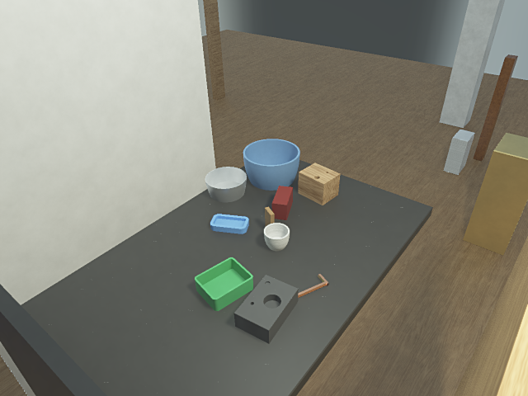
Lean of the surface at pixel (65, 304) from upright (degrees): 90
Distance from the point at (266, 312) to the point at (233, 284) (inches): 5
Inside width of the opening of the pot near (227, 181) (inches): 4
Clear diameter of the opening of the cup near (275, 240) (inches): 2
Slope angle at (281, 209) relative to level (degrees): 89
